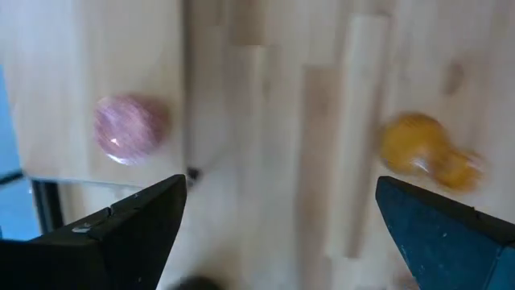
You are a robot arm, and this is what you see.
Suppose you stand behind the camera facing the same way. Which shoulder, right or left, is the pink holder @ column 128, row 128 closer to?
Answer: left
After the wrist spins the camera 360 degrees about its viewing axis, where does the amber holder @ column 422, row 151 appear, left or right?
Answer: right
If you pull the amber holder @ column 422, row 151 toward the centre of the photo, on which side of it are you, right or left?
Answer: left
